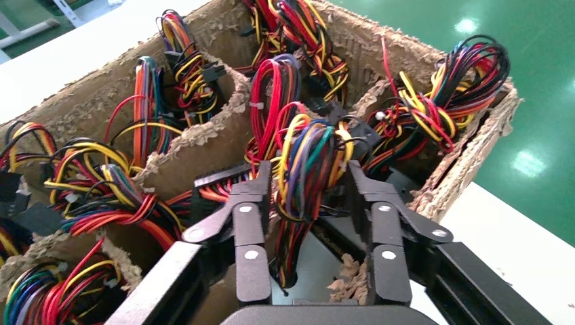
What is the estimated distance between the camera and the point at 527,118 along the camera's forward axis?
1.231m

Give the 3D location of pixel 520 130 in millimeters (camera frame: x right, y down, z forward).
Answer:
(951, -146, 1206)

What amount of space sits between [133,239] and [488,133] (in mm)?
252

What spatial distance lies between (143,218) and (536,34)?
6.444ft

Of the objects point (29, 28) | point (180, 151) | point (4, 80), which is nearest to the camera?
point (180, 151)

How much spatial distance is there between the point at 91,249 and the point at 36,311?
4.4cm

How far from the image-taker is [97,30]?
760 mm

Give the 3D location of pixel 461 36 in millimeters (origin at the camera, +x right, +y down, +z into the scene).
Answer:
(897, -678, 1530)

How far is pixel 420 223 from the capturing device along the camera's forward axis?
107mm

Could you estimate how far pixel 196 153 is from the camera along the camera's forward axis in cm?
23.7

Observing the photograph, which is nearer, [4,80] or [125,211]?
[125,211]

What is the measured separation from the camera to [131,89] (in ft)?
0.852

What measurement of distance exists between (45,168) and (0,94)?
69.7 centimetres

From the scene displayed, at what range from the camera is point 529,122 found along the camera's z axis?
1217 millimetres

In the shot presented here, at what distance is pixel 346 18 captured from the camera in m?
0.249

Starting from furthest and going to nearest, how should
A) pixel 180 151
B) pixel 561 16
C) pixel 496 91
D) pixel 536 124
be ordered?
pixel 561 16, pixel 536 124, pixel 180 151, pixel 496 91

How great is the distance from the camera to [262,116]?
0.814 ft

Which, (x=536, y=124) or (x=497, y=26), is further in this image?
(x=497, y=26)

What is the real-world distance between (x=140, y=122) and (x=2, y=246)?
0.127 metres

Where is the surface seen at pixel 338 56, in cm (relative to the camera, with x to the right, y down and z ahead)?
(4.5, -10.1, 27.2)

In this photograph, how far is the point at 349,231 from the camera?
0.275 metres

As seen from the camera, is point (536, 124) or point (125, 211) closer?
point (125, 211)

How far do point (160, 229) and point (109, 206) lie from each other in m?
0.038
